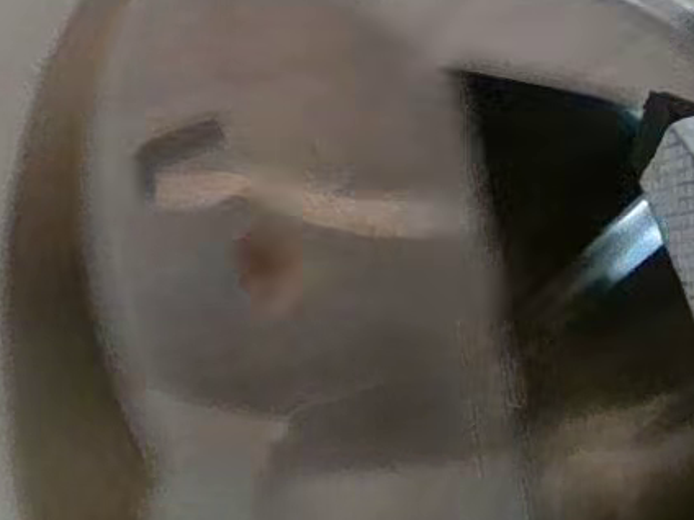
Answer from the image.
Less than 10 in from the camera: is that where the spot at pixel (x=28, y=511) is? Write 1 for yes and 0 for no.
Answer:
1
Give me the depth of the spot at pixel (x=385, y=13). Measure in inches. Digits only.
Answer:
10.4
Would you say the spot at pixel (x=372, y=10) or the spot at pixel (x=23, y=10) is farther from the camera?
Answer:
spot at pixel (x=372, y=10)
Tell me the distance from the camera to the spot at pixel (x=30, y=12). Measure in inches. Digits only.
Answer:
8.7
